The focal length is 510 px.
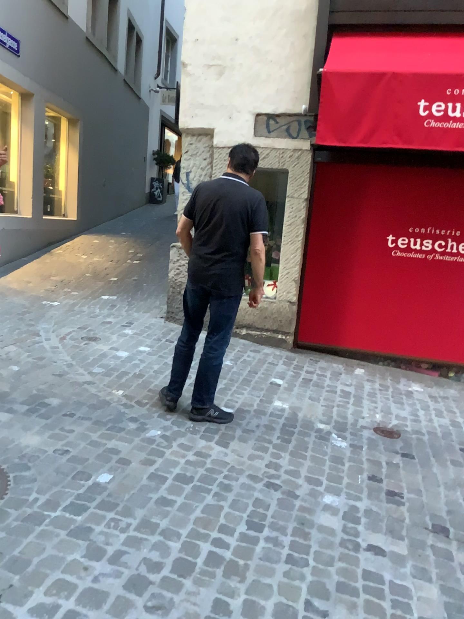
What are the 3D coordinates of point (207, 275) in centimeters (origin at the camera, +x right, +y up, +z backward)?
(-14, 16, -307)

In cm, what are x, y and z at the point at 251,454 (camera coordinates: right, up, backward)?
(11, -85, -288)

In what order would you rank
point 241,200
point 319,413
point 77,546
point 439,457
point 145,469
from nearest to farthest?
point 77,546 → point 145,469 → point 241,200 → point 439,457 → point 319,413

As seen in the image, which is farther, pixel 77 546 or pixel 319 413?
pixel 319 413

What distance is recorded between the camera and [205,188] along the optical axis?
2.98m

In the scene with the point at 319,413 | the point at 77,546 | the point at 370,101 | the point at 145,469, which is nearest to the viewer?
the point at 77,546

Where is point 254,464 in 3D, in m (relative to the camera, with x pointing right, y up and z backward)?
(0.12, -0.87, -2.77)

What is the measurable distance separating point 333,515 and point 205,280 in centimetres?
147

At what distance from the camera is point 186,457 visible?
8.96 feet

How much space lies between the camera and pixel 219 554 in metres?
1.98

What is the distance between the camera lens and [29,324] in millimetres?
4734

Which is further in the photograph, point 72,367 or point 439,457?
point 72,367

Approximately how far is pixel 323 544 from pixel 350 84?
329 centimetres

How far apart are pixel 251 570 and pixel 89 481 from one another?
2.83 ft

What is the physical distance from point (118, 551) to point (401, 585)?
108 centimetres

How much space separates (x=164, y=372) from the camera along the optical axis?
4.00 m

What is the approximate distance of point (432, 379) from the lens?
15.8ft

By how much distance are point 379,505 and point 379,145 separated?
262cm

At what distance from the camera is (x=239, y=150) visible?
2.97 metres

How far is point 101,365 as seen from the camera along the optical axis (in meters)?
3.94

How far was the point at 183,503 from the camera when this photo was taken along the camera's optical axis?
90.2 inches

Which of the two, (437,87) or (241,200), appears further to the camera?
(437,87)

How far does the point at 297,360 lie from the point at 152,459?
2400 mm
